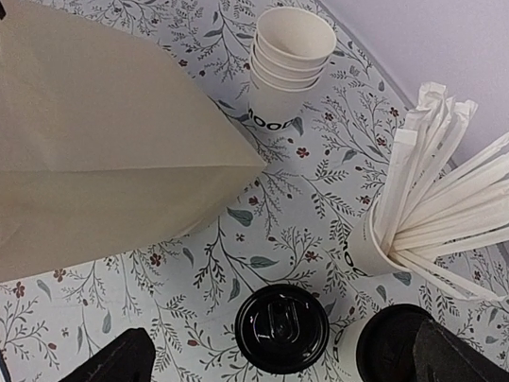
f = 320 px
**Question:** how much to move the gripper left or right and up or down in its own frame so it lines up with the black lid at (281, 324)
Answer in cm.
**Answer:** The in-plane displacement from the gripper axis to the black lid at (281, 324) amounts to 0.3 centimetres right and 16.4 centimetres down.

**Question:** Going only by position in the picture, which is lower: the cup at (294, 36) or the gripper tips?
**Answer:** In the picture, the gripper tips appear lower than the cup at (294, 36).

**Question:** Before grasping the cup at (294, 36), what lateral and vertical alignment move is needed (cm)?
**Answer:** 1.9 centimetres right and 9.3 centimetres up should do it.

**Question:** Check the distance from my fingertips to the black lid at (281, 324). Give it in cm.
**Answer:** About 21.9 centimetres straight-line.

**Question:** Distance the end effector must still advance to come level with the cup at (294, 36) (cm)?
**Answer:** Close to 33.1 centimetres.

